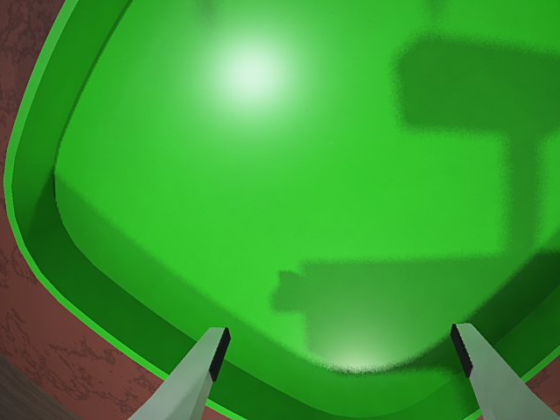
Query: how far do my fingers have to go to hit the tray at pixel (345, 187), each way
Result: Should be 0.1 inches right, 1.3 inches up and 2.4 inches forward.
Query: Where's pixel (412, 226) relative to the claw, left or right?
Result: Should be right.
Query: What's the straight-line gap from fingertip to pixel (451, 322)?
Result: 3.9 inches in a straight line.
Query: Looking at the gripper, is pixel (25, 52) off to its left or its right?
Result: Going by the photo, left.
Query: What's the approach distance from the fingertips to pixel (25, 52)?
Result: It's 2.6 inches.
